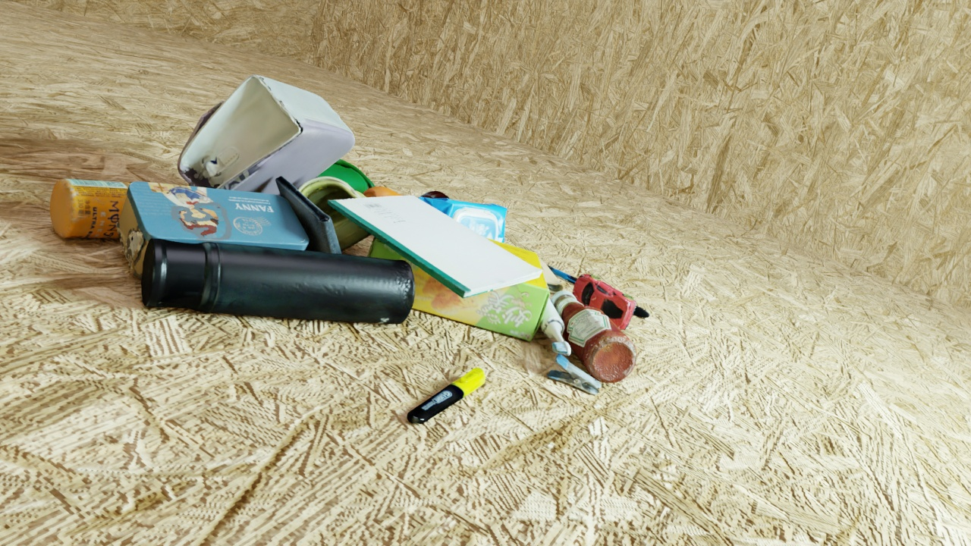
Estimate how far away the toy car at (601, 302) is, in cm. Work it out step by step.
Edge pixels: (576, 280), (631, 317)
Physical size across the view ≈ 9.4 cm
Size in the image = √((631 - 576)² + (317 - 280)²) = 66 px
Focal length ≈ 700 px
Distance from the camera = focal length × physical size / size in the image = 700 × 9.4 / 66 = 99.7 cm
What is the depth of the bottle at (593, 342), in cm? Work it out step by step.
Edge pixels: (551, 296), (629, 374)
Physical size across the view ≈ 13.1 cm
Size in the image = √((629 - 551)² + (374 - 296)²) = 110 px
Distance from the camera = focal length × physical size / size in the image = 700 × 13.1 / 110 = 83.4 cm
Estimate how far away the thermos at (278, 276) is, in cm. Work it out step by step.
Edge pixels: (141, 274), (414, 295)
Physical size across the view ≈ 26.3 cm
Size in the image = √((414 - 141)² + (295 - 274)²) = 274 px
Distance from the camera = focal length × physical size / size in the image = 700 × 26.3 / 274 = 67.2 cm
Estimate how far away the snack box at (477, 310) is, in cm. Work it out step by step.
Edge pixels: (369, 251), (547, 299)
Physical size across the view ≈ 22.6 cm
Size in the image = √((547 - 369)² + (299 - 251)²) = 184 px
Distance from the camera = focal length × physical size / size in the image = 700 × 22.6 / 184 = 86.0 cm
